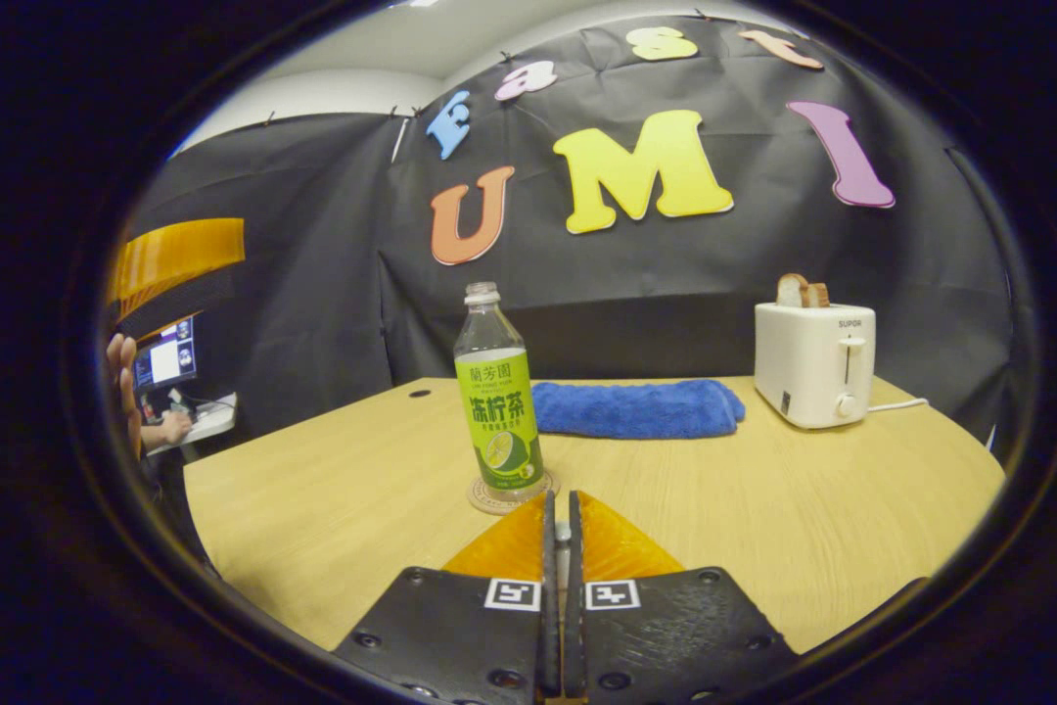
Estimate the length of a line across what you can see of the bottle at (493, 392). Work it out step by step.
Physical size ≈ 5.6 cm
Endpoints: (462, 397), (530, 387)
Apparent size = √((530 - 462)² + (397 - 387)²) = 69 px
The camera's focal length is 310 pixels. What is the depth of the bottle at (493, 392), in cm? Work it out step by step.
Distance = focal length × physical size / apparent size = 310 × 5.6 / 69 = 25.2 cm
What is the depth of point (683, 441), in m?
0.338
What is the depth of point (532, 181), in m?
0.626
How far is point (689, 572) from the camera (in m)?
0.066
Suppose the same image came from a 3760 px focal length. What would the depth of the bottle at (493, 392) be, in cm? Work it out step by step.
Distance = focal length × physical size / apparent size = 3760 × 5.6 / 69 = 305.2 cm
